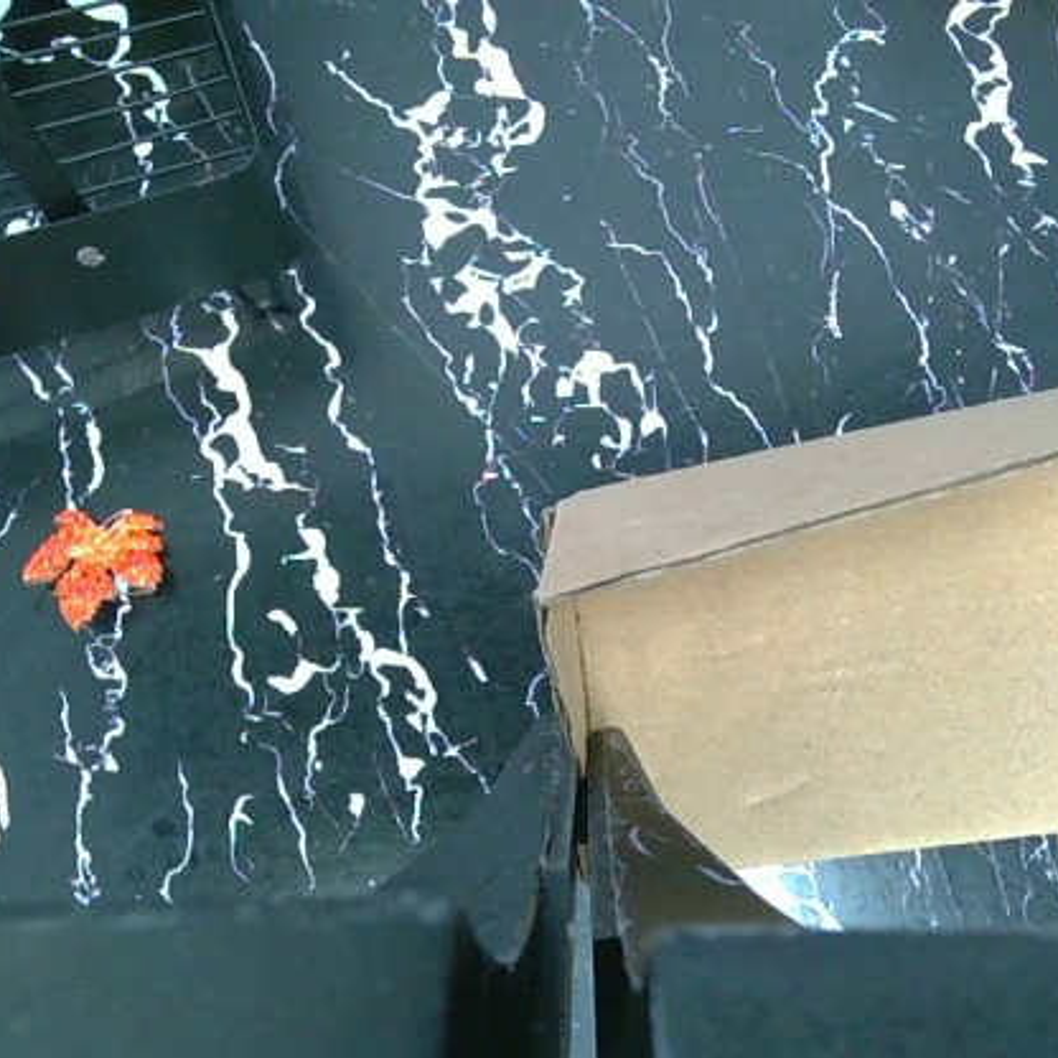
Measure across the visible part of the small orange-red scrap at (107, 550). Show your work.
True size: about 4.3 cm
Edge pixels: (43, 584), (160, 524)
Apparent size = sqrt((160 - 43)^2 + (584 - 524)^2) = 131 px
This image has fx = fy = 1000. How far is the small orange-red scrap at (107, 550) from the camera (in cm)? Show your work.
Depth = focal length * true size / apparent size = 1000 * 4.3 / 131 = 32.8 cm
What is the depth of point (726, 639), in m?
0.156
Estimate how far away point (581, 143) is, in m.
0.384
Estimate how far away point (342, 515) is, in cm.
34.9
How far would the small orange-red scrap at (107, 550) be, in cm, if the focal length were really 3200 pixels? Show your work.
Depth = focal length * true size / apparent size = 3200 * 4.3 / 131 = 105.0 cm
